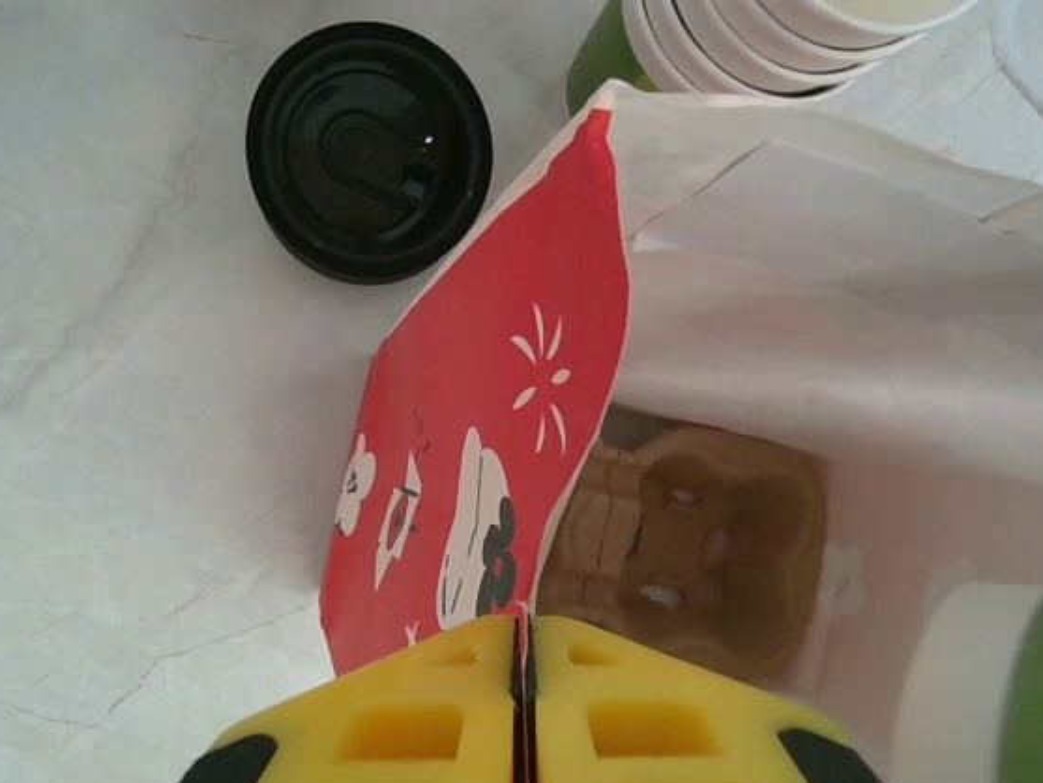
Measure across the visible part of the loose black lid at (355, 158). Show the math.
Real size ≈ 9.0 cm
Edges: (264, 213), (472, 88)
Apparent size = √((472 - 264)² + (213 - 88)²) = 243 px
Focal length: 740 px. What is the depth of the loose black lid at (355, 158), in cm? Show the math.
Depth = focal length · real size / apparent size = 740 · 9.0 / 243 = 27.4 cm
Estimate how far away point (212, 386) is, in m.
0.31
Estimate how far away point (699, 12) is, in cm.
21.9
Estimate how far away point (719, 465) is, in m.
0.32
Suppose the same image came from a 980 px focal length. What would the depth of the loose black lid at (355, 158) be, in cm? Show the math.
Depth = focal length · real size / apparent size = 980 · 9.0 / 243 = 36.3 cm
